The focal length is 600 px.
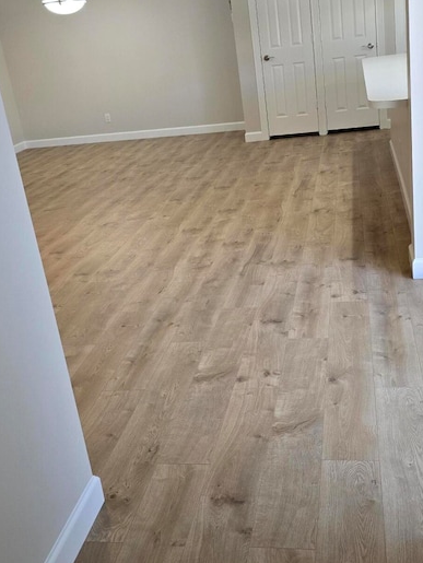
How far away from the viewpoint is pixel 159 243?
173 inches

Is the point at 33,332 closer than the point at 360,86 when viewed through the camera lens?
Yes

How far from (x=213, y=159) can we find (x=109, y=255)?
266cm

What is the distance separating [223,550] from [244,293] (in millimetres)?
1743

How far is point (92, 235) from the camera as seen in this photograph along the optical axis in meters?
4.76

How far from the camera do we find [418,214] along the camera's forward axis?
313 centimetres

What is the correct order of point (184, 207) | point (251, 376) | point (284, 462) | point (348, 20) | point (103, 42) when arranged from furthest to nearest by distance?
point (103, 42) > point (348, 20) > point (184, 207) > point (251, 376) > point (284, 462)

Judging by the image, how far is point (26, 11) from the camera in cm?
774

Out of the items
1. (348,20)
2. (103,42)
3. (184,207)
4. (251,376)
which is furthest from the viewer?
(103,42)

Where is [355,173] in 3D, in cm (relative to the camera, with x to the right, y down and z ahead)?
(130, -98, 532)

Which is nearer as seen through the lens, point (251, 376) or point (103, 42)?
point (251, 376)

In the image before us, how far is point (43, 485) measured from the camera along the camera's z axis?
1778mm

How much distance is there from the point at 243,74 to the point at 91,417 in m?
5.24

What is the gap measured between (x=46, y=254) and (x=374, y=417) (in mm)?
2955

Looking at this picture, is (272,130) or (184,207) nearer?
(184,207)

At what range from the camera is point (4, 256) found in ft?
5.24

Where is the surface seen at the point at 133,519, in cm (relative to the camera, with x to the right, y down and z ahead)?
(-25, 77, 203)

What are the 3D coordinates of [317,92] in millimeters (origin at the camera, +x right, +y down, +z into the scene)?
(1225, -2185, 6756)

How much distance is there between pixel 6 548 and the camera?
1.59 m

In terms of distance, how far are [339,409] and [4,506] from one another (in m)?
1.28

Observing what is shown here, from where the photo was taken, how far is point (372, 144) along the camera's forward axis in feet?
20.3

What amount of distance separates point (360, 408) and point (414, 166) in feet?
4.45

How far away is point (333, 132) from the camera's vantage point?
693cm
